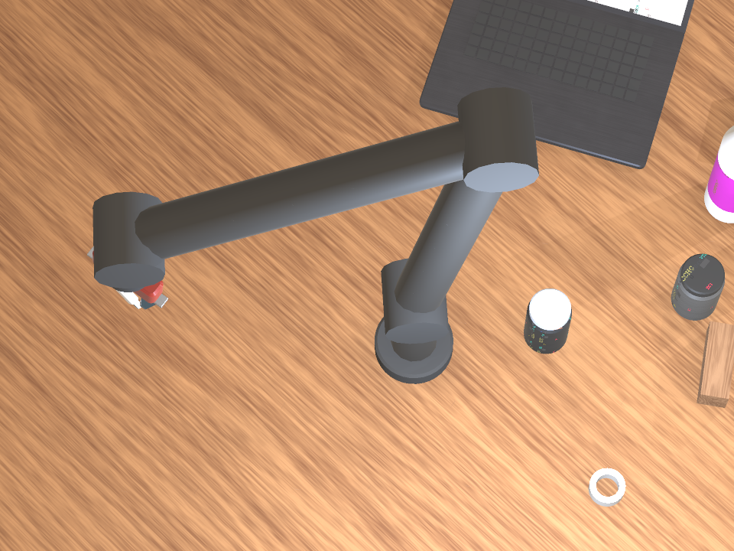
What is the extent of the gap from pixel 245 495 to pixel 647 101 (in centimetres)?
83.2

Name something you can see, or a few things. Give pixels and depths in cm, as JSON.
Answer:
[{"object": "jar", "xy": [698, 287], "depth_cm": 312.5}]

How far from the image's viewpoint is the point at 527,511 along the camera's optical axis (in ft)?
10.260

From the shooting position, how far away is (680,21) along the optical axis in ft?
11.027

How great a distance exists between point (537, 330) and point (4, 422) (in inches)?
29.96

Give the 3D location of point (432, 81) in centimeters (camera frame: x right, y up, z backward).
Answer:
(9.7, 28.8, -334.7)

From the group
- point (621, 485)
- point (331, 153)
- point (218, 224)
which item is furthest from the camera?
point (331, 153)

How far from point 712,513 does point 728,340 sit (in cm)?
24.4

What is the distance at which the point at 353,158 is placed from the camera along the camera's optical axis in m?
2.590

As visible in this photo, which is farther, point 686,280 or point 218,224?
point 686,280

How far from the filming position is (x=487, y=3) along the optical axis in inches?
133.50

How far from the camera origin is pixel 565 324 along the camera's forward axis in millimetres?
3121

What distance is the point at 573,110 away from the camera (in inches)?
131.02

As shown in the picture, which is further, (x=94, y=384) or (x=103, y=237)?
(x=94, y=384)

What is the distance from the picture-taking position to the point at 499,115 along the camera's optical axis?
8.257 ft

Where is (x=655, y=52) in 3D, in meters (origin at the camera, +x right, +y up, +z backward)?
(0.430, 0.332, -3.360)

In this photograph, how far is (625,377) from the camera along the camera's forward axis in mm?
3194

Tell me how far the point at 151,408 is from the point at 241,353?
149 millimetres
